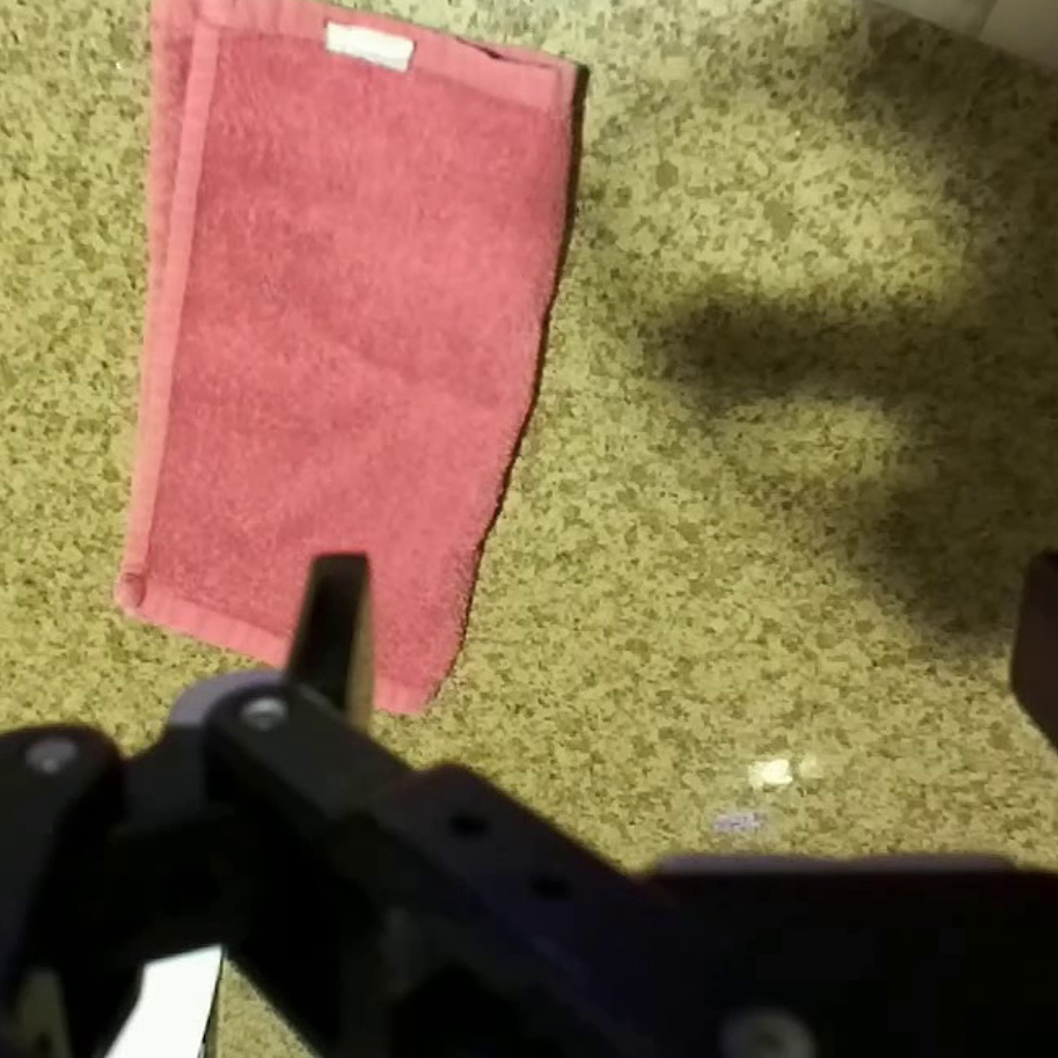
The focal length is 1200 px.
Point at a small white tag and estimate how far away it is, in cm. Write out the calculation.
Location: (367, 46)
Opposite edges: (324, 30), (411, 57)
Span in pixels = sqrt((411 - 324)**2 + (57 - 30)**2) = 91 px
Real span ~ 3.1 cm
Distance = focal length * real span / span in pixels = 1200 * 3.1 / 91 = 40.9 cm
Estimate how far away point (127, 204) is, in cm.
44.2
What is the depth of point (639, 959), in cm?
7.5
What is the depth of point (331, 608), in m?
0.14
